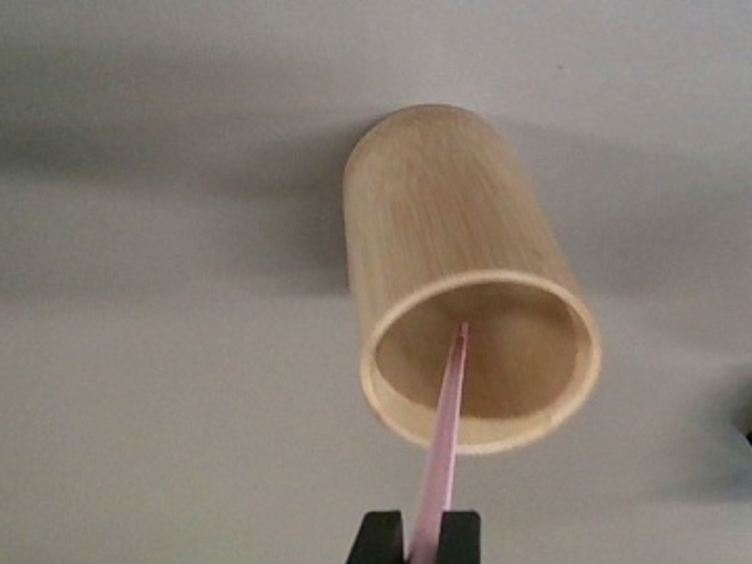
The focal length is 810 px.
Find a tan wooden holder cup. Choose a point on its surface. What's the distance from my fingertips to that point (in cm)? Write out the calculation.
Where the fingertips would meet: pixel (419, 550), depth ≈ 16.4 cm
Tan wooden holder cup: pixel (464, 274), depth ≈ 24.5 cm
Forward = object depth - fingertip depth = 24.5 - 16.4 = 8.1 cm
Right of the fingertips ≈ 0.8 cm
Down from the fingertips ≈ -5.4 cm
Distance = √(forward² + right² + down²) = √(8.1² + 0.8² + (-5.4)²) = 9.8 cm
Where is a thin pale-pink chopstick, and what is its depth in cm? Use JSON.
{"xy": [439, 452], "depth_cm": 19.7}
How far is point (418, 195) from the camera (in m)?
0.288
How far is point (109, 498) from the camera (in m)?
0.444
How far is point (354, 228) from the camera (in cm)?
30.8
